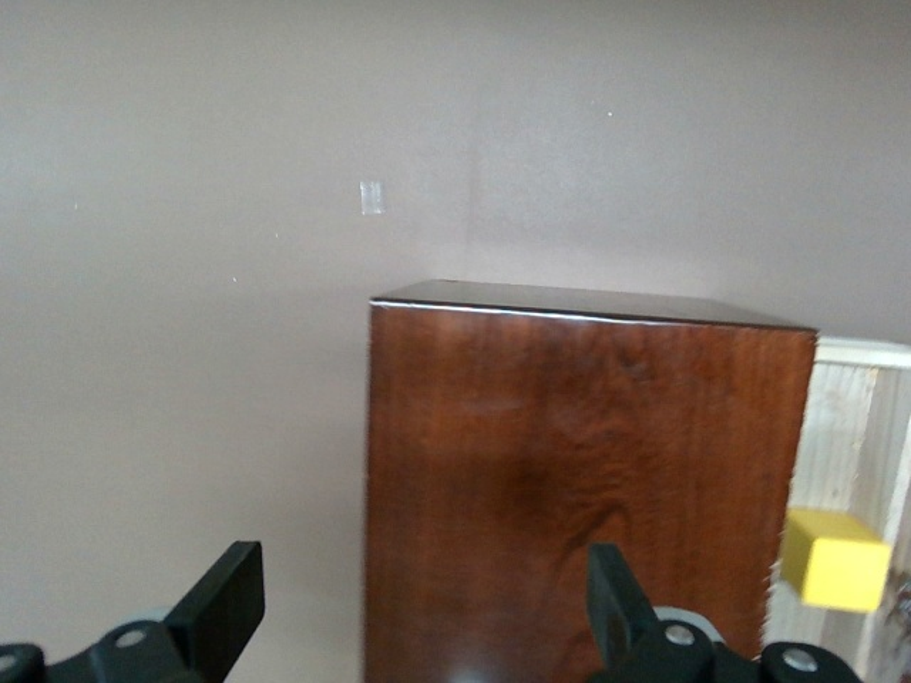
Q1. The block - right of the hand or not? Reply YES or NO.
A1. YES

Q2. tell me up or down in the wrist image to point at the block
Reply in plain English.
A2. Down from the camera's view.

Q3. If the end effector travels 0.1 metres straight along where it's pointed, does it stop short of the block? Reply YES or NO.
A3. YES

